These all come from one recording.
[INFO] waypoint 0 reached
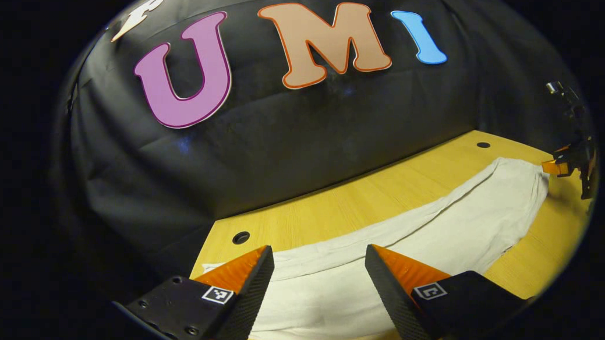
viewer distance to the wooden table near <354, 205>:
44 cm
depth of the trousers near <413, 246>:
25 cm
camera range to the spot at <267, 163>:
50 cm
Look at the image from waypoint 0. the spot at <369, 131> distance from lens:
50 cm
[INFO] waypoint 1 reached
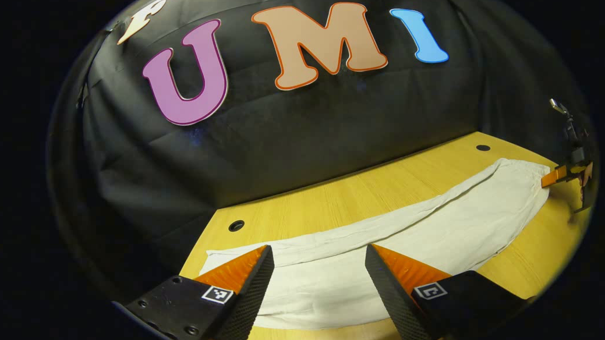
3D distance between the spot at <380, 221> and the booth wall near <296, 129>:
34 cm
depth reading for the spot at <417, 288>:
6 cm
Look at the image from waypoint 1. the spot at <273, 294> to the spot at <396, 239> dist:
24 cm
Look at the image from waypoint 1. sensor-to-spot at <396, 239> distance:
28 cm
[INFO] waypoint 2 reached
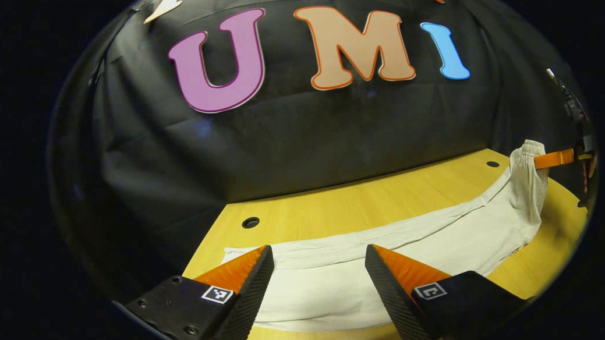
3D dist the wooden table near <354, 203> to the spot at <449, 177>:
33 cm
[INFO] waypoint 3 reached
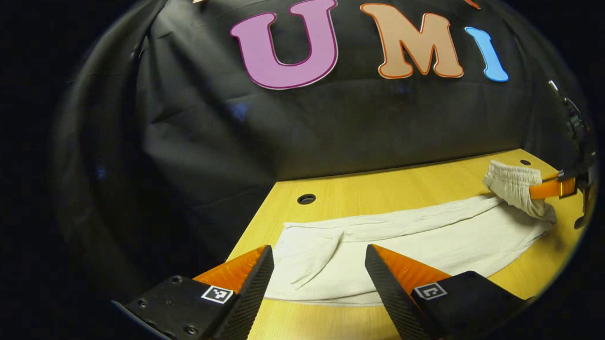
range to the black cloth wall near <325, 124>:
53 cm
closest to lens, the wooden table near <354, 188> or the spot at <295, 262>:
the spot at <295, 262>
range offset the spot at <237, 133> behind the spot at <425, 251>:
33 cm
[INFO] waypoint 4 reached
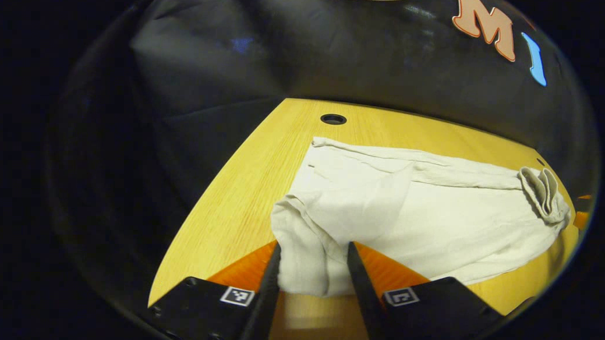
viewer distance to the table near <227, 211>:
18 cm
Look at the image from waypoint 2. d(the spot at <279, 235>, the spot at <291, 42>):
55 cm
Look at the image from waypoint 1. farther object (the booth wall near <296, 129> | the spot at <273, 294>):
the booth wall near <296, 129>
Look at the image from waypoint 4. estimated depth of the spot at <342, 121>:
37 cm
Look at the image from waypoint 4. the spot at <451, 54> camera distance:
27 cm
